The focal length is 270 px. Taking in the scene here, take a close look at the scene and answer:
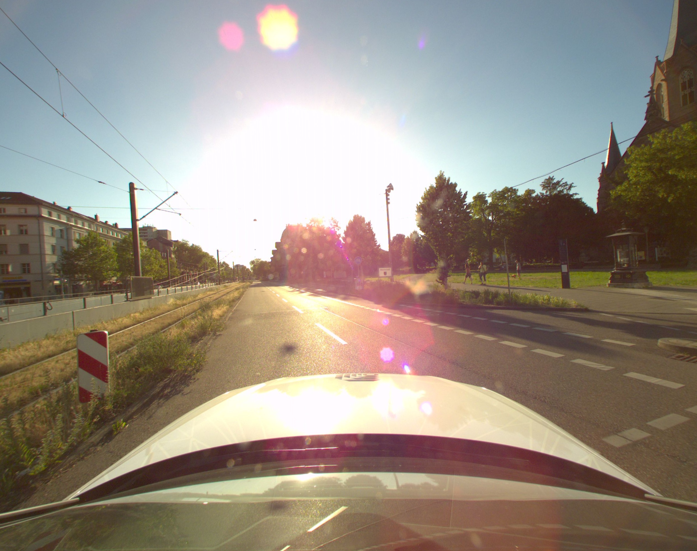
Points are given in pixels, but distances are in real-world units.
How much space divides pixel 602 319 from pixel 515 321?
7.78ft

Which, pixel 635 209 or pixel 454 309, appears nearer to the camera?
pixel 454 309

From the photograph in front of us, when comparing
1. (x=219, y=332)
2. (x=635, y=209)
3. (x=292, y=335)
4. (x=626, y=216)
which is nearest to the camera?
(x=292, y=335)

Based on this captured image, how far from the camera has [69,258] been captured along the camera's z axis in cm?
4913

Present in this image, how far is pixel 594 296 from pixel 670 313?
12.3ft

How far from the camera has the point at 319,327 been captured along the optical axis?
8011 millimetres

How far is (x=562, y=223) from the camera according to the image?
41.0 m

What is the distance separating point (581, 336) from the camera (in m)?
5.87

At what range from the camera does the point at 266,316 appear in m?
11.1

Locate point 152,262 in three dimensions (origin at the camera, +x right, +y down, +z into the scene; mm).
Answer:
(-48907, -3331, 67156)

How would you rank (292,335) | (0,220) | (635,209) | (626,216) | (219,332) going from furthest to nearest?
(0,220) > (626,216) > (635,209) > (219,332) > (292,335)

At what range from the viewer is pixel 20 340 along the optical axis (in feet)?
23.9

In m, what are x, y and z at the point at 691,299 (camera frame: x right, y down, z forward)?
(13.26, 0.90, 10.01)

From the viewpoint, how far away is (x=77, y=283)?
4986cm

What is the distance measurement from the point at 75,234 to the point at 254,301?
207 feet

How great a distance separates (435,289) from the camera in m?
15.8

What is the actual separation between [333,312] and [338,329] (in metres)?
3.56

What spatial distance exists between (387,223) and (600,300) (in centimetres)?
2496

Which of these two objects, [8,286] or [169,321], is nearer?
[169,321]

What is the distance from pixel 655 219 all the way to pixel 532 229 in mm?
13081

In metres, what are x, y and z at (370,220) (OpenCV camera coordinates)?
(2.45, -5.93, 29.02)

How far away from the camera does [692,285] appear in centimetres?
1320

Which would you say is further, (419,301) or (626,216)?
(626,216)
